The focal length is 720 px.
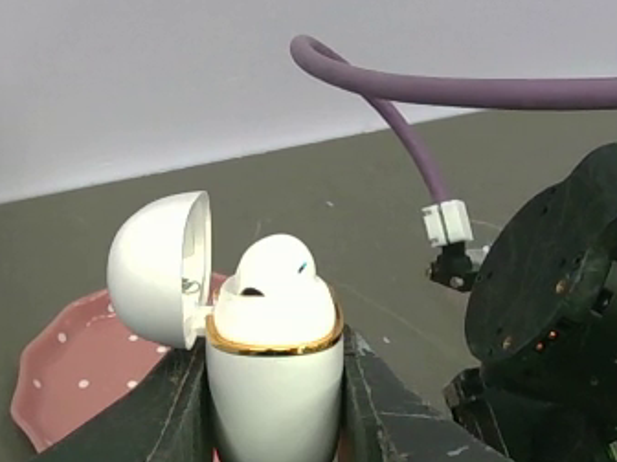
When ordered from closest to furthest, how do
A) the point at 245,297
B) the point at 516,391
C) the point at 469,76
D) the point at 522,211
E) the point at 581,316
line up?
the point at 245,297 < the point at 581,316 < the point at 516,391 < the point at 522,211 < the point at 469,76

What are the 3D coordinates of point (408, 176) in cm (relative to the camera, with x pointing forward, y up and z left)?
(70.5, 5.2, -9.6)

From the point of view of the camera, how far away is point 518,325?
192 millimetres

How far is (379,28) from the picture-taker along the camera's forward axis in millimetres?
765

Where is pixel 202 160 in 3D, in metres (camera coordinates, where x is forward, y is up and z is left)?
(0.759, 0.075, 0.113)

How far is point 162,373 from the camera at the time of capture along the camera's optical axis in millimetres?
114

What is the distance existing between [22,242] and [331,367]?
553 mm

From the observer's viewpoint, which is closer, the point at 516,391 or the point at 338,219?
the point at 516,391

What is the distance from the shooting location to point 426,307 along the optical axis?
0.539 m

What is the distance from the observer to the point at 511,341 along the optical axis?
19.2 centimetres

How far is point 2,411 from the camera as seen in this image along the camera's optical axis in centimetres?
44.4

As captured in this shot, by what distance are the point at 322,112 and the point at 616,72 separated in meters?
0.410

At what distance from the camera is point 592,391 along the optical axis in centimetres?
19.1

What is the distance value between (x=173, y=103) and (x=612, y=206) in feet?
1.934

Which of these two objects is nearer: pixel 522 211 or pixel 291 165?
pixel 522 211

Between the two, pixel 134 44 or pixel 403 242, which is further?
pixel 134 44

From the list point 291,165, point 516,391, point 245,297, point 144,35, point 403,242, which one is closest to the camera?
point 245,297

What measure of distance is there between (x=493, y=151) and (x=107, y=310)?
1.443 feet

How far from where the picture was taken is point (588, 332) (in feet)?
0.592

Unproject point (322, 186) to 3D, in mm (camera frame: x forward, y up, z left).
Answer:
(690, 43, -12)

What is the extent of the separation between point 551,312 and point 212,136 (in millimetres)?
606

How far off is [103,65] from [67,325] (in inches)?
11.26

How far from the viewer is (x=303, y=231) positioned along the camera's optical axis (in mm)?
623
